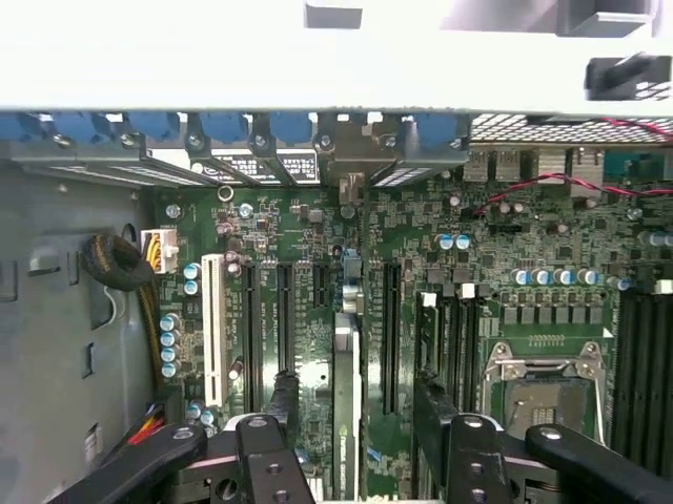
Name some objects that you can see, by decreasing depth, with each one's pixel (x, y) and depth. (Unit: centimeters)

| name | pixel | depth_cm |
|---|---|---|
| black memory slot | [656, 369] | 25.0 |
| black memory slot | [628, 331] | 24.7 |
| green motherboard | [512, 305] | 24.6 |
| black memory slot | [251, 332] | 24.2 |
| blue silver capacitor | [206, 418] | 24.1 |
| black memory slot | [453, 305] | 24.0 |
| black memory slot | [285, 273] | 23.9 |
| blue silver capacitor | [565, 277] | 23.8 |
| blue silver capacitor | [519, 276] | 23.8 |
| black memory slot | [471, 307] | 23.7 |
| black memory slot | [320, 272] | 23.7 |
| blue silver capacitor | [542, 277] | 23.6 |
| black memory slot | [391, 281] | 23.5 |
| blue silver capacitor | [168, 354] | 23.5 |
| blue silver capacitor | [170, 321] | 23.4 |
| blue silver capacitor | [190, 288] | 23.4 |
| blue silver capacitor | [191, 271] | 23.3 |
| blue silver capacitor | [445, 242] | 23.2 |
| blue silver capacitor | [462, 242] | 23.2 |
| white PCI slot | [212, 269] | 22.7 |

